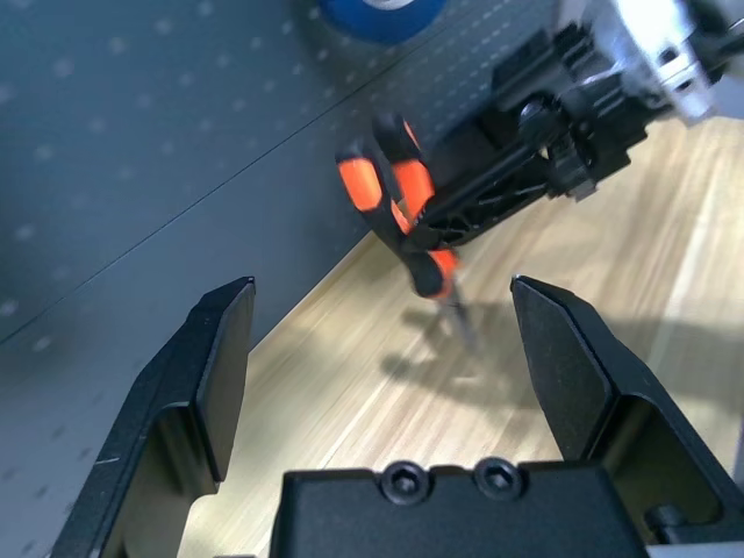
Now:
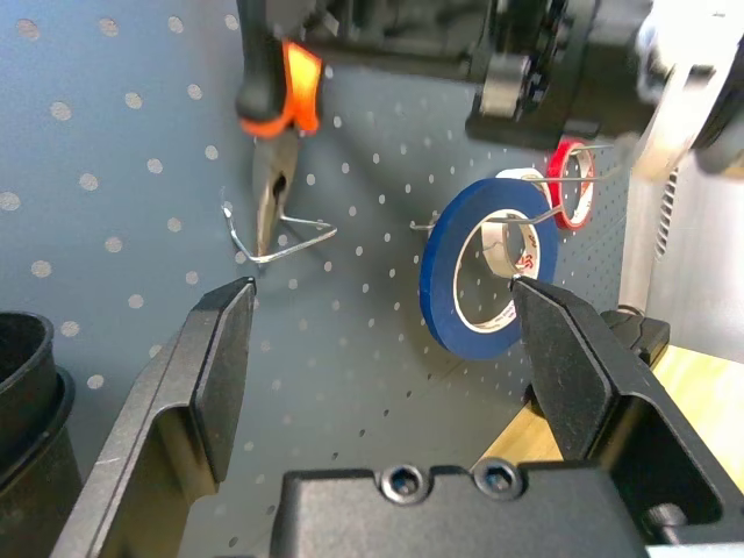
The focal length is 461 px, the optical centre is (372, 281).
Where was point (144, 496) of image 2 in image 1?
on the gripper
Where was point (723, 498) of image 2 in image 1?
on the gripper
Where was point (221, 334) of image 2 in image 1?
on the gripper
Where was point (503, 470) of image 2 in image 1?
on the gripper
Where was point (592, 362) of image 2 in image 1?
on the gripper
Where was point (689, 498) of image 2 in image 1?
on the gripper
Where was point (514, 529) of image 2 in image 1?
on the gripper
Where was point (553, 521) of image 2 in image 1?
on the gripper
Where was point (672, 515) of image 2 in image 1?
on the gripper
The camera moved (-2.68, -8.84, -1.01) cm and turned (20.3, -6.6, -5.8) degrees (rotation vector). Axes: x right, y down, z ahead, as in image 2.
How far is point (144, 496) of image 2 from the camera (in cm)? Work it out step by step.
In image 1: it moves with the camera, so can't triangulate
Estimated depth ≈ 7.1 cm
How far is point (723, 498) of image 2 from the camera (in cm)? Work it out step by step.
In image 1: it moves with the camera, so can't triangulate
Estimated depth ≈ 6.5 cm
